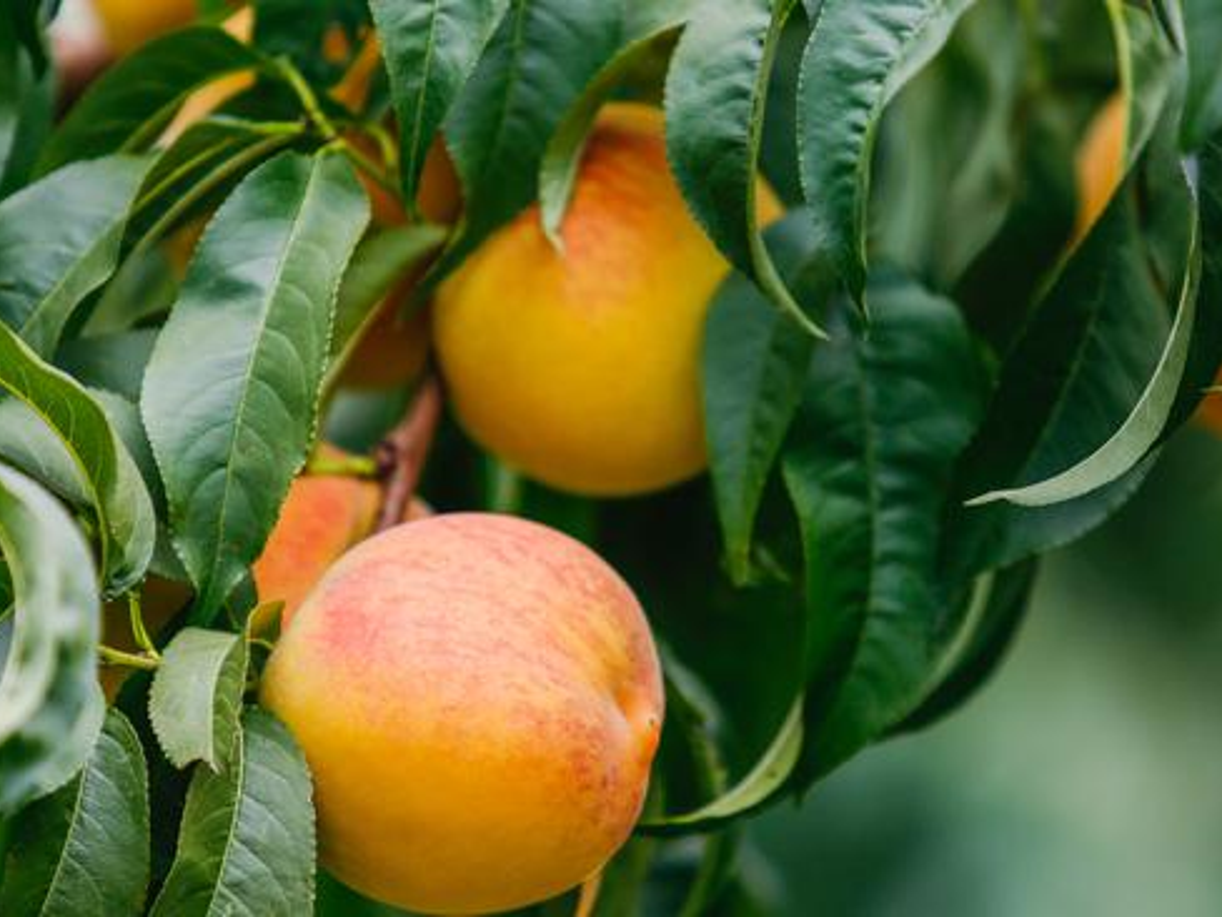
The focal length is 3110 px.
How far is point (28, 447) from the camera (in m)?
0.498
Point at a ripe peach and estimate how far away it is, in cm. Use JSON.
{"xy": [589, 326], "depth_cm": 58.7}
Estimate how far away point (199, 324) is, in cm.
52.1
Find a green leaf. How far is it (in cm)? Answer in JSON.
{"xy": [880, 512], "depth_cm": 56.2}
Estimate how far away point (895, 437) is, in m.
0.571
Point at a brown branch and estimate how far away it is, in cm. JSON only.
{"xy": [406, 452], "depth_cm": 61.7}
